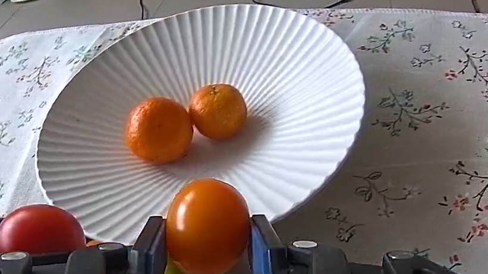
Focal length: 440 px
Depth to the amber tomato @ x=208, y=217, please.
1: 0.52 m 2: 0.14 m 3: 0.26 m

2

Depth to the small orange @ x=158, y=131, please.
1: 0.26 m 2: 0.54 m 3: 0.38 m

1

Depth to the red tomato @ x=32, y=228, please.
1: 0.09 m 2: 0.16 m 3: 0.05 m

2

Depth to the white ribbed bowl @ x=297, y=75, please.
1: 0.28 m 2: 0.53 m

1

